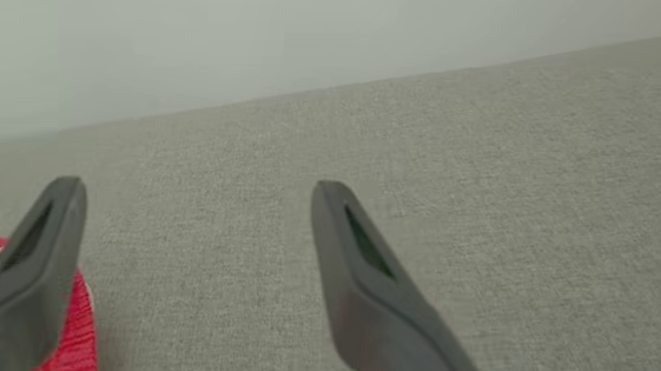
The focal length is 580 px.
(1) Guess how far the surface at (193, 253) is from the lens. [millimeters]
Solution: That's 267 mm.
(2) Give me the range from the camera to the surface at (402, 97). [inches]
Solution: Close to 15.4 in.
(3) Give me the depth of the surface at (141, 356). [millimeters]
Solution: Its depth is about 223 mm.
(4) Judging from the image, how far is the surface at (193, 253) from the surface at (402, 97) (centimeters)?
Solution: roughly 18.8 cm
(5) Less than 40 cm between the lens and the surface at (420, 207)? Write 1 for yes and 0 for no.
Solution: 1
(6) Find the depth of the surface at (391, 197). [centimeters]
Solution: Its depth is about 28.9 cm.
